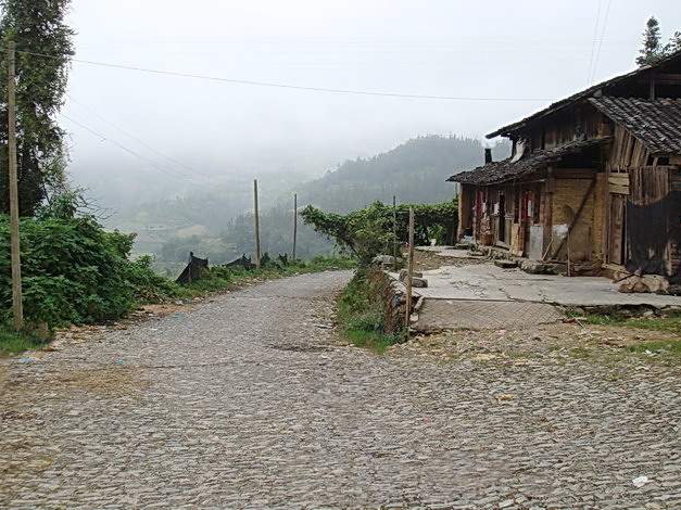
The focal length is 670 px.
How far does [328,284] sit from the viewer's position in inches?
1073

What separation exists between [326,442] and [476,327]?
6050 mm

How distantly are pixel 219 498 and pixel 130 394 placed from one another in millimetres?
3667

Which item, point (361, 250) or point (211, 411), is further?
point (361, 250)

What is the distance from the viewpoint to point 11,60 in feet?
41.6

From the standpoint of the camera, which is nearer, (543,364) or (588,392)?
(588,392)

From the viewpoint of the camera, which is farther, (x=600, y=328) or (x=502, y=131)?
(x=502, y=131)

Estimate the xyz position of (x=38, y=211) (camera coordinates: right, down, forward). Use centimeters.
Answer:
(-800, -116, 1779)

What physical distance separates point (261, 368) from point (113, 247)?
932 centimetres

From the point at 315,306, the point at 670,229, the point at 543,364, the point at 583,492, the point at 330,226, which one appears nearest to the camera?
the point at 583,492

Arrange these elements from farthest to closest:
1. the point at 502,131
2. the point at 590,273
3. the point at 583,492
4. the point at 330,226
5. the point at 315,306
the point at 330,226 → the point at 502,131 → the point at 315,306 → the point at 590,273 → the point at 583,492

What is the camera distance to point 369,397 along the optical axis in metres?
7.94

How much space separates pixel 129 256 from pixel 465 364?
14.2 metres

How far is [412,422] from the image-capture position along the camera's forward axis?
270 inches

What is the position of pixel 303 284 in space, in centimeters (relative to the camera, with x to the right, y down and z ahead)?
(-151, 122, 2749)

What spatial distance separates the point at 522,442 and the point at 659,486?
1.40 m

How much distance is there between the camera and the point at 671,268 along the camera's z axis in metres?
13.8

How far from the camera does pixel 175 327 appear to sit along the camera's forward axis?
1528cm

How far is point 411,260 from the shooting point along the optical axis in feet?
38.0

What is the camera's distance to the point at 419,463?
561 centimetres

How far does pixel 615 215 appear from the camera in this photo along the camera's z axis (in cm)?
1620

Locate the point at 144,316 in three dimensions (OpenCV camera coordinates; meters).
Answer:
(-5.02, 1.58, 17.23)

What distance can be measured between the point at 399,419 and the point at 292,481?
200cm
